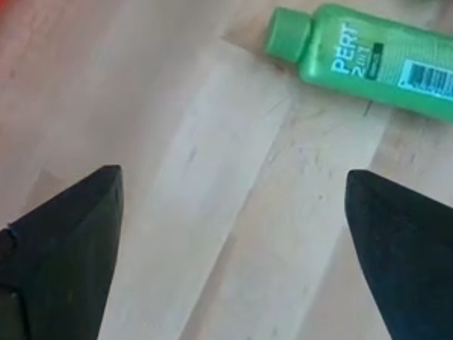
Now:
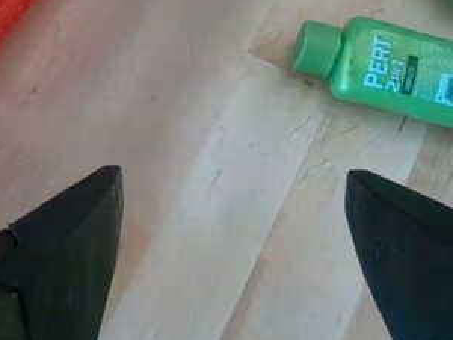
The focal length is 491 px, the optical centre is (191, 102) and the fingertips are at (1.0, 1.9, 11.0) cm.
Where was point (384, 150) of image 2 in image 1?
[350, 133]
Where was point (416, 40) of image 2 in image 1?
[381, 27]
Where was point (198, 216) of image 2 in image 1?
[173, 197]
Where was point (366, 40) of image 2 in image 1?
[334, 27]
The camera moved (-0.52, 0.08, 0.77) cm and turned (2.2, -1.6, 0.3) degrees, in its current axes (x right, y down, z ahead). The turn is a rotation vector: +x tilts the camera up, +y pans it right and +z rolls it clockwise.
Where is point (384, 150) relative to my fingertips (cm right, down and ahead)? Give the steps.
Same point in image 1: (350, 133)
Lens distortion: small
Without the rotation = (350, 133) rotated by (-2.2, 1.6, -0.3) degrees = (366, 151)
Shift in x = 366 - 384 = -18 px
Pixels from centre = 366 - 191 = 175 px
Depth = (focal length · move right - pixels from centre · move ahead) / shift = (491 · (-0.52) - 175 · 0.77) / (-18) = (-255.32 - 134.75) / (-18) = -390.07 / (-18) = 21.7 cm
Right of the camera = (x - centre x) · depth / focal length = (384 - 191) · 21.7 / 491 = 8.5 cm
Down from the camera = (y - centre y) · depth / focal length = (150 - 102) · 21.7 / 491 = 2.1 cm
Offset = (right, down, depth) - fingertips = (8.5, 2.1, 21.7) - (1.0, 1.9, 11.0) = (7.5, 0.2, 10.7) cm
Between the fingers? no
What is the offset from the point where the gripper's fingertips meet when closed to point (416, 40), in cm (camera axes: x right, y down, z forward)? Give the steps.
Same point in image 1: (381, 27)
Lens distortion: small
Without the rotation = (381, 27) rotated by (-2.2, 1.6, -0.3) degrees = (396, 44)
Shift in x = 396 - 416 = -20 px
Pixels from centre = 396 - 191 = 205 px
Depth = (focal length · move right - pixels from centre · move ahead) / shift = (491 · (-0.52) - 205 · 0.77) / (-20) = (-255.32 - 157.85) / (-20) = -413.17 / (-20) = 20.7 cm
Right of the camera = (x - centre x) · depth / focal length = (416 - 191) · 20.7 / 491 = 9.5 cm
Down from the camera = (y - centre y) · depth / focal length = (40 - 102) · 20.7 / 491 = -2.6 cm
Offset = (right, down, depth) - fingertips = (9.5, -2.6, 20.7) - (1.0, 1.9, 11.0) = (8.5, -4.5, 9.7) cm
Between the fingers? no
